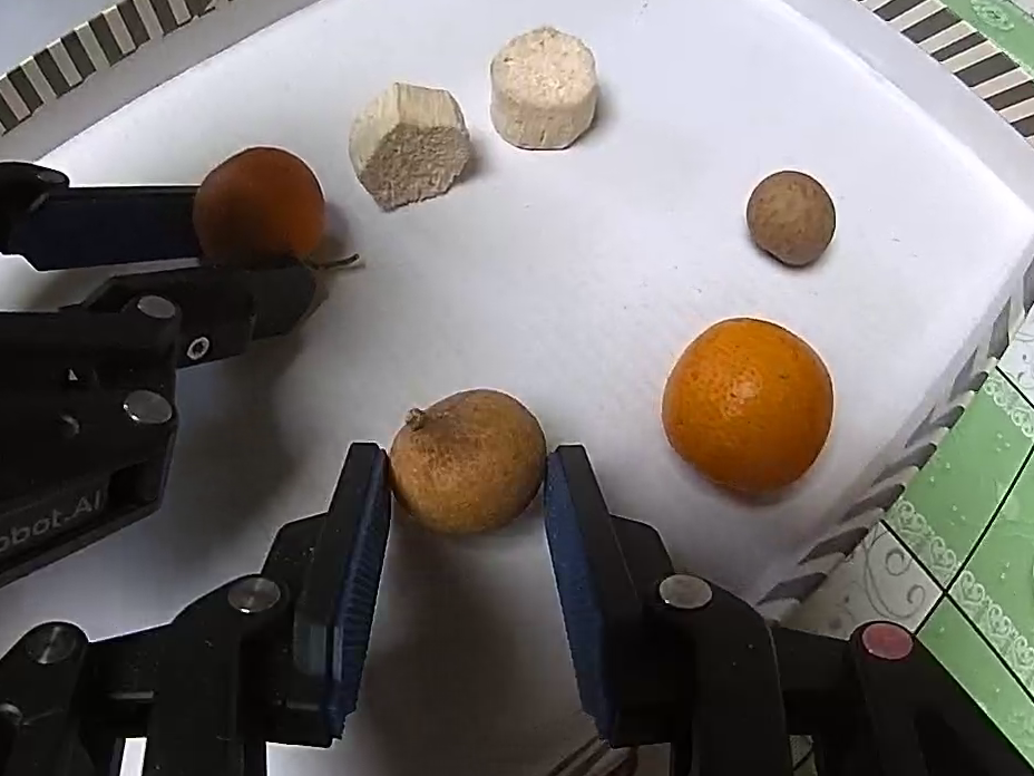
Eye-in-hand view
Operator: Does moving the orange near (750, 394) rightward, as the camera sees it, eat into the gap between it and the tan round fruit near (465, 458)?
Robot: no
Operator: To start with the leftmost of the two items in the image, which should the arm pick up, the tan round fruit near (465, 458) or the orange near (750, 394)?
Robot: the tan round fruit
